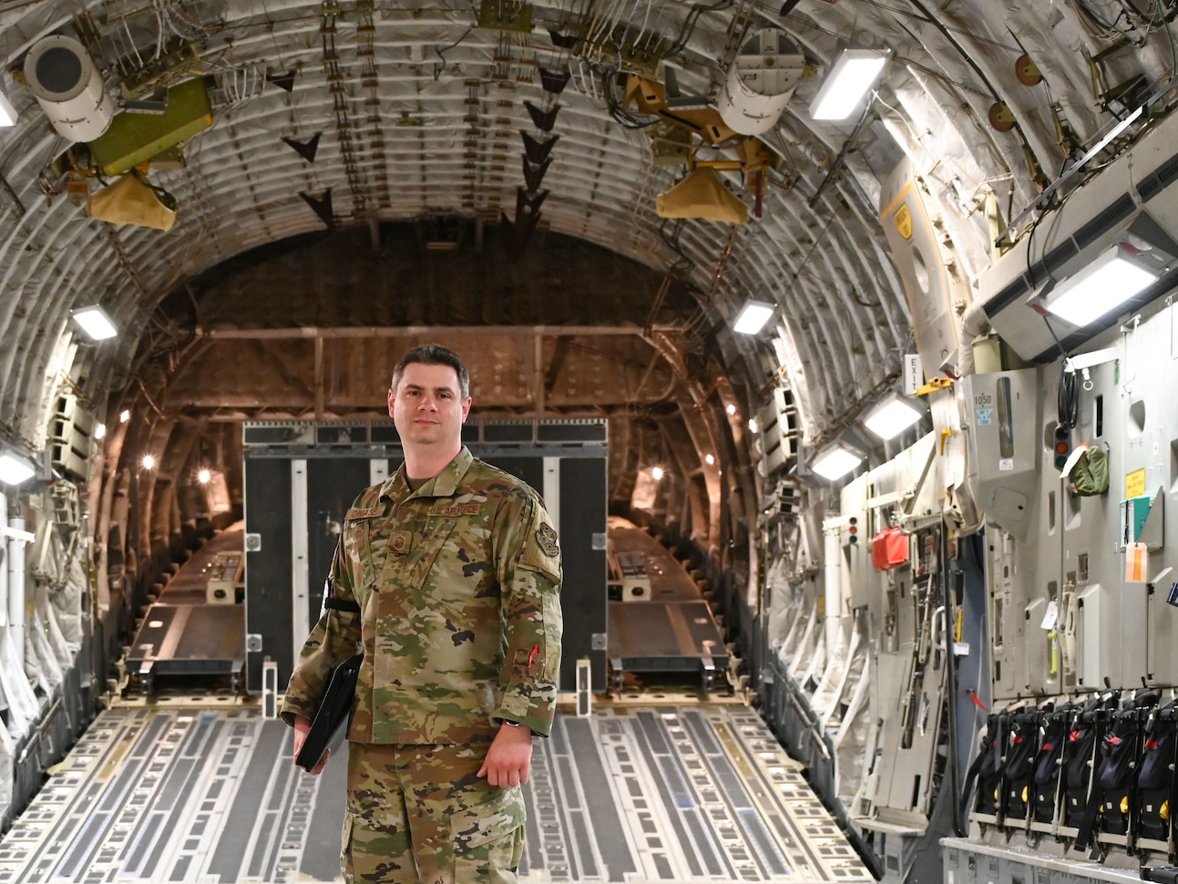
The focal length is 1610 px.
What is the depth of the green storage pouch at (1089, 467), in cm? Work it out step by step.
Edges: (1090, 446), (1090, 496)
Real span ≈ 28.3 cm
Span in the image = 496 − 446 = 50 px
Depth = focal length × real span / span in the image = 1610 × 28.3 / 50 = 911.3 cm
